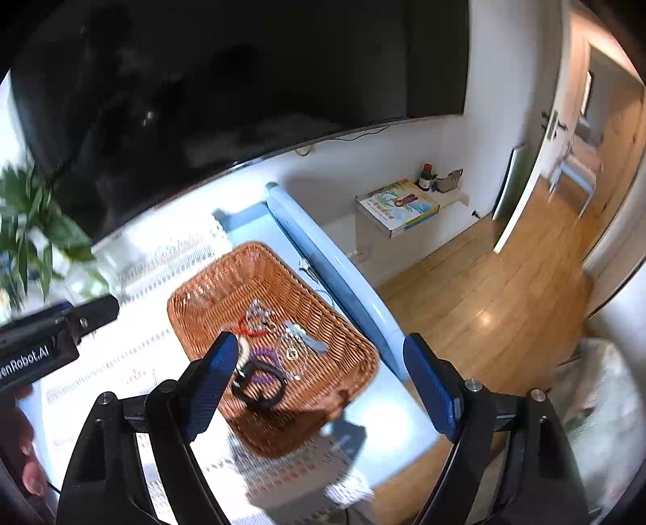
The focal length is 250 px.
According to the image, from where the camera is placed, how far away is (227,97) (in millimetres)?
280

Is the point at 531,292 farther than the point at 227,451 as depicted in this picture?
Yes

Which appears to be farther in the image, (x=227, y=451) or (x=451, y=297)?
(x=451, y=297)

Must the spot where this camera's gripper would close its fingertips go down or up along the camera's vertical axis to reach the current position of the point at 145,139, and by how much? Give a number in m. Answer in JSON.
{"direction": "up", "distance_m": 0.220}

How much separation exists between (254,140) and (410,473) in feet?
3.959

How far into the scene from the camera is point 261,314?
361 mm

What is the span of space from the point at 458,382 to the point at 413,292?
4.066 feet

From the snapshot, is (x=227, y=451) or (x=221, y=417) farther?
(x=221, y=417)

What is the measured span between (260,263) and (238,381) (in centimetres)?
19.8

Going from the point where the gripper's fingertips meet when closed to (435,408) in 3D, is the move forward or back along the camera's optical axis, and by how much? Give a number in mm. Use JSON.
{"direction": "back", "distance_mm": 57}

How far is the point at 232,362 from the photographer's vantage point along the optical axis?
105 millimetres

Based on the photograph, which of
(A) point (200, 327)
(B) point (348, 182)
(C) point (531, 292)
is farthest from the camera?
(C) point (531, 292)

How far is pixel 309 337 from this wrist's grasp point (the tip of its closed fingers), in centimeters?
22.3

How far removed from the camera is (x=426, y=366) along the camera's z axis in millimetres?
84

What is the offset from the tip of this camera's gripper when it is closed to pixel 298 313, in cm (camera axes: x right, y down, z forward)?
(-3.6, 2.9, 23.2)

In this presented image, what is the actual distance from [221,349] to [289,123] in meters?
0.385

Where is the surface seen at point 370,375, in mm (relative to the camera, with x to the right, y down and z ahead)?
(56, 123, 264)

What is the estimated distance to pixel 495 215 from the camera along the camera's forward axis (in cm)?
148.3

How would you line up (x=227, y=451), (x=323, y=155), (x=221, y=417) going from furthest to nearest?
(x=323, y=155) > (x=221, y=417) > (x=227, y=451)

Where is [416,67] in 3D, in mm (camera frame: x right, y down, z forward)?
(203, -433, 374)

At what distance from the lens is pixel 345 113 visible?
0.397 meters

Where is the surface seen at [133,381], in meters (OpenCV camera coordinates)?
(-0.341, 0.205, 0.321)

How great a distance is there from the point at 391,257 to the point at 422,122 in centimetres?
64.2

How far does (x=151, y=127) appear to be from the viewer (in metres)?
0.247

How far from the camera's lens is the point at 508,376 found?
0.891 meters

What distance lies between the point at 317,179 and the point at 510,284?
1345 mm

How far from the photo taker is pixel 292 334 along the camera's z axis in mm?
349
